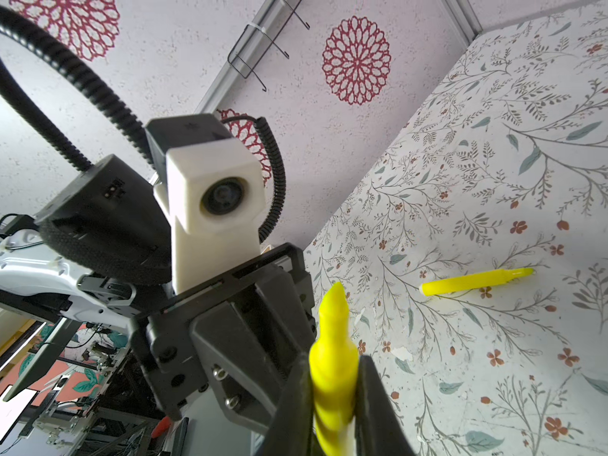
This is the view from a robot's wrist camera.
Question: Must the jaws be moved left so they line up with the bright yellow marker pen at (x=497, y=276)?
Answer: No

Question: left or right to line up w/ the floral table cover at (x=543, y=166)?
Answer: The answer is right.

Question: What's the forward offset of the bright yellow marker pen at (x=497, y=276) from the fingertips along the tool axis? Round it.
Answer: 6 in along the approach axis.

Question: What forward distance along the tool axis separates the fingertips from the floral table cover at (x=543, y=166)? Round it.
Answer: 10 in ahead.

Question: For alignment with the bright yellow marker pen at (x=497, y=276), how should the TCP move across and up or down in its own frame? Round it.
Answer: Move 7 in to the right and 3 in down.

